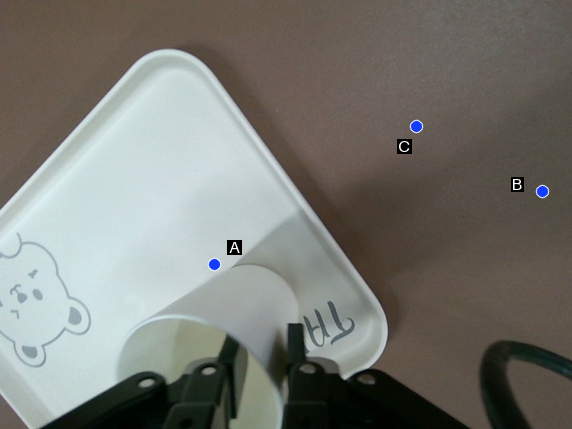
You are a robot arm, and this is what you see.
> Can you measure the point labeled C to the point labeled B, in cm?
7.0 cm.
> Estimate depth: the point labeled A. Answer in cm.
21.8 cm.
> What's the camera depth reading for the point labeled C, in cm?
17.7 cm.
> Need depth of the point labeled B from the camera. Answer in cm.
17.1 cm.
